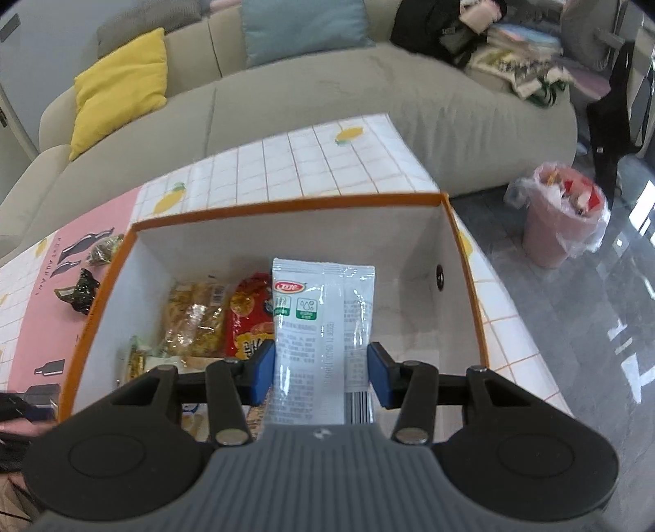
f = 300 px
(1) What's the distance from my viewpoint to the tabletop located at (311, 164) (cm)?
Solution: 44.5 centimeters.
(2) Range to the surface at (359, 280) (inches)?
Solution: 6.1 inches.
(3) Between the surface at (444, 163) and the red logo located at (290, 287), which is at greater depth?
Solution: The surface at (444, 163).
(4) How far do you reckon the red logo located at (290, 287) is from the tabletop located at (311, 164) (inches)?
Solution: 13.5 inches.
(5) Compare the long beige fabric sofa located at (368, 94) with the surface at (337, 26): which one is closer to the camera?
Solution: The long beige fabric sofa located at (368, 94).
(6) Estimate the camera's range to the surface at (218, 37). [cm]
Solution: 83.0 centimeters.
